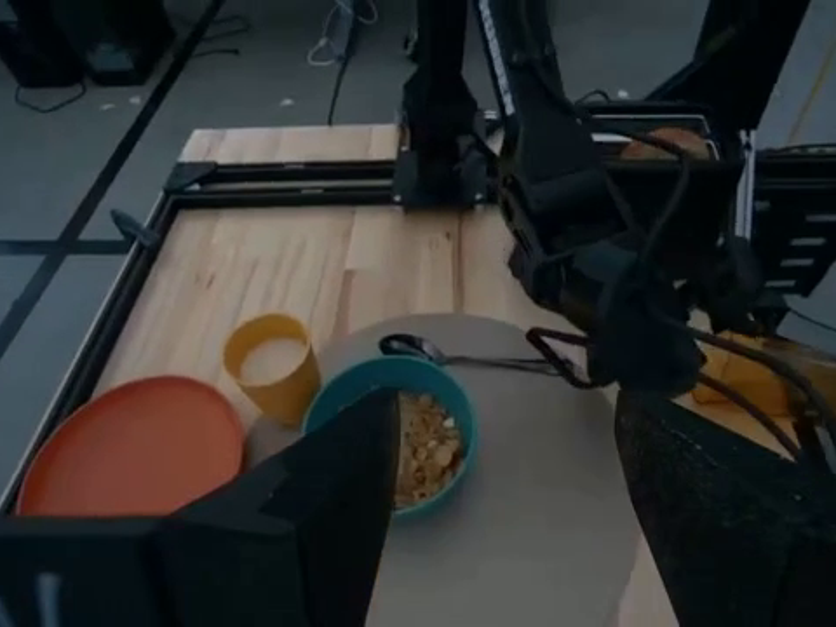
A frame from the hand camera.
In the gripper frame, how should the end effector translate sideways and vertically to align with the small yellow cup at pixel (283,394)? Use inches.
left by 6.9 in, down by 7.1 in
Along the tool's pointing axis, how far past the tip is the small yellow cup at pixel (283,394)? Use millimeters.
approximately 353 mm
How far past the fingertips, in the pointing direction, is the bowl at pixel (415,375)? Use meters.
approximately 0.390 m
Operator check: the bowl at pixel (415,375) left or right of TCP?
left
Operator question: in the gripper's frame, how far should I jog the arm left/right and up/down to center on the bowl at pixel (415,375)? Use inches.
left by 2.4 in, down by 7.0 in
